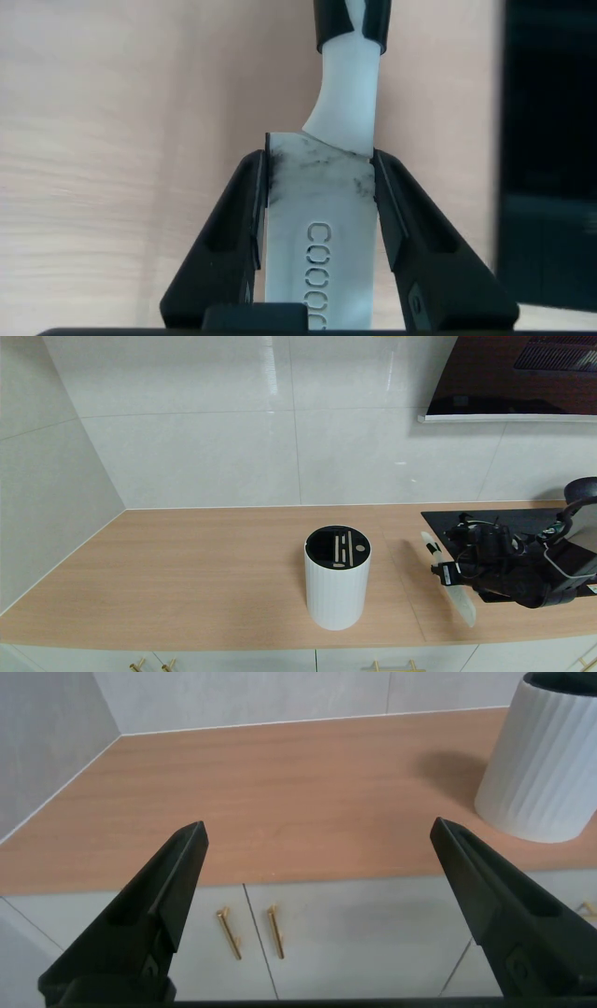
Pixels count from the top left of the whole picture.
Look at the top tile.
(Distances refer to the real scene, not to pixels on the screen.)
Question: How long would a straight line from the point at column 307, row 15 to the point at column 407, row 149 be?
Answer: 0.113 meters

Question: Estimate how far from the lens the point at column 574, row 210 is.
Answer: 0.186 meters

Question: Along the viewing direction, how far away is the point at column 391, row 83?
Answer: 0.199 meters

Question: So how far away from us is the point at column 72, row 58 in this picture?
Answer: 0.205 meters

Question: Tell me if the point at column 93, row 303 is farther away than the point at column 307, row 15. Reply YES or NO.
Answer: NO

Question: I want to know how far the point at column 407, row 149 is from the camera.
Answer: 0.192 meters

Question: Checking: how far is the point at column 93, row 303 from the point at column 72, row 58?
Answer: 0.160 meters

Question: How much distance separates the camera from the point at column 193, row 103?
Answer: 0.199 meters

